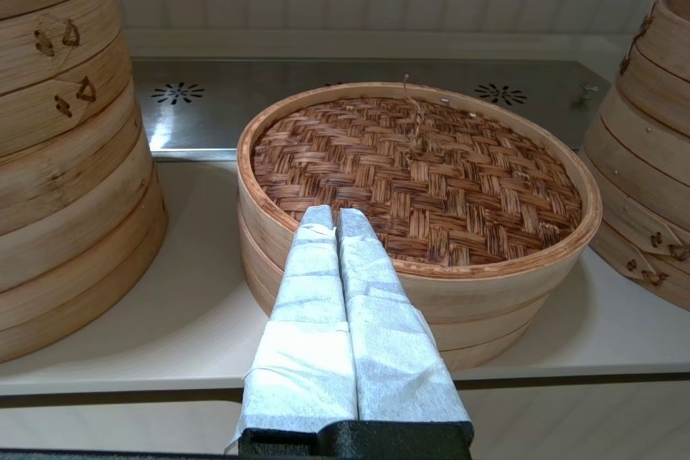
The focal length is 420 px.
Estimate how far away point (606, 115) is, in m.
0.383
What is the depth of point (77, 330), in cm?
33.5
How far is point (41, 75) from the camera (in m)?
0.235
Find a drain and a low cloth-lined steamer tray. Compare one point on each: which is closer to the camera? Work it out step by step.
Drain: at (170, 93), depth: about 59.7 cm
Low cloth-lined steamer tray: at (468, 186), depth: about 29.3 cm
Compare the depths: 29.3 < 59.7
Closer: low cloth-lined steamer tray
